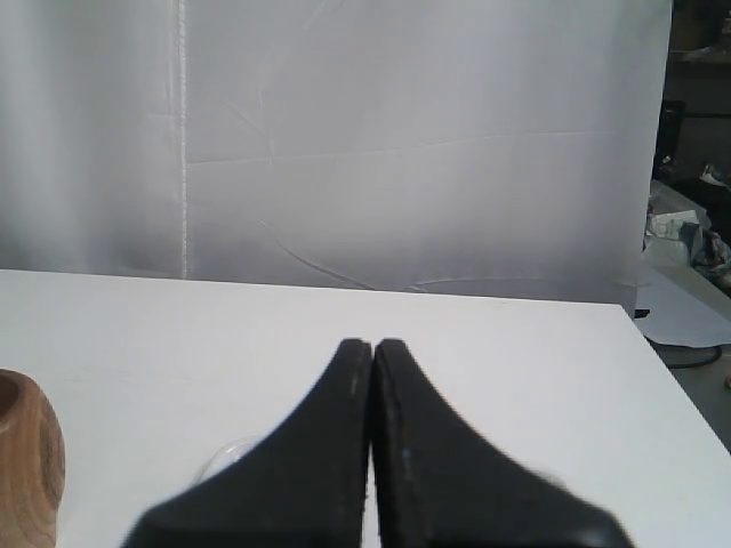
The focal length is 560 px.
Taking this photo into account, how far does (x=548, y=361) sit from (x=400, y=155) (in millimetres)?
346

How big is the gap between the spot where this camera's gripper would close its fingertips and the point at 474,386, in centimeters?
43.0

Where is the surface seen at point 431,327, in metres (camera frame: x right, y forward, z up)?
(0.076, 0.638, -0.086)

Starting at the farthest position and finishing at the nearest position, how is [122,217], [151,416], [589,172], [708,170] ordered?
[708,170] → [122,217] → [589,172] → [151,416]

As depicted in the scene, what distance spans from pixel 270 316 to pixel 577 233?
1.418 feet

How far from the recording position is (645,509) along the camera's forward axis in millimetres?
393

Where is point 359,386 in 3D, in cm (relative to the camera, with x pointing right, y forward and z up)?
(-0.1, 9.3, -2.2)

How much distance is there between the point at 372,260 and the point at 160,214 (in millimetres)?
321

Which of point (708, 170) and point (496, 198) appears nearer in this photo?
point (496, 198)

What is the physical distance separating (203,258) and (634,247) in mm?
615

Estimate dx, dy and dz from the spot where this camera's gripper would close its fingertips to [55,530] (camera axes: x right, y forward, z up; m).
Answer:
(-0.188, 0.221, -0.134)

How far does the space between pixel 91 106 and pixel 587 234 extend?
0.703 m

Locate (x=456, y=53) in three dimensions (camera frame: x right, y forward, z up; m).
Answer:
(0.118, 0.726, 0.255)

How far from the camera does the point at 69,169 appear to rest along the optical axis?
813 millimetres

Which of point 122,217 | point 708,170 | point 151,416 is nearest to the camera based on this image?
point 151,416

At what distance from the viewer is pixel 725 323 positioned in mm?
858

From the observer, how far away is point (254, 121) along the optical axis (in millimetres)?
783

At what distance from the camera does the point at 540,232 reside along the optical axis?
2.577 feet

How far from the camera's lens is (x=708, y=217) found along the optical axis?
2.309m

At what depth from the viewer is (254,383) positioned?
1.730ft

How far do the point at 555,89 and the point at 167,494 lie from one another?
63.0 centimetres

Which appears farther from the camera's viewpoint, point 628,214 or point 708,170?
point 708,170

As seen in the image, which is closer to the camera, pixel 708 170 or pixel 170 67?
pixel 170 67

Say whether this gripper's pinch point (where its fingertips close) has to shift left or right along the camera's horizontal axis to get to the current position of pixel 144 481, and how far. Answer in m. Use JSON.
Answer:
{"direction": "left", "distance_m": 0.160}

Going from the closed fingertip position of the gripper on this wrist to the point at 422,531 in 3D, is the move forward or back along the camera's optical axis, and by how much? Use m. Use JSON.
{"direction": "back", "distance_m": 0.069}

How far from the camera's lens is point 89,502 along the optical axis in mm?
388

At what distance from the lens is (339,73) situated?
29.55 inches
